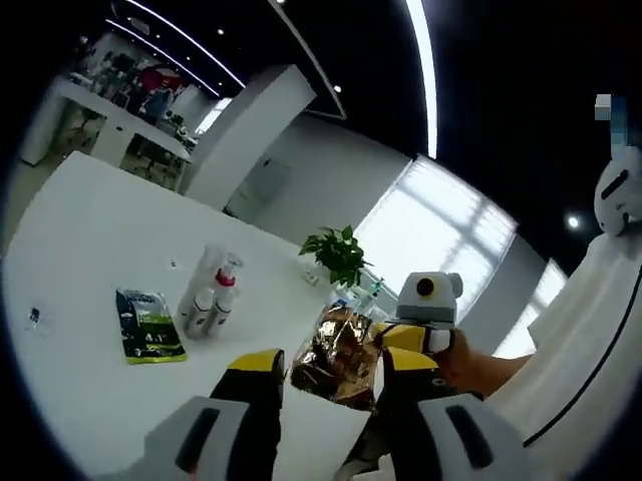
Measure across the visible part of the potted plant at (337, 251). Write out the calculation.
True span ≈ 35.4 cm
Endpoints: (317, 233), (361, 273)
Span in pixels = √((361 − 317)² + (273 − 233)²) = 59 px
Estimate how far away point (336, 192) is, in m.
2.833
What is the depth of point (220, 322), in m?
0.340
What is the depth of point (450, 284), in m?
0.231
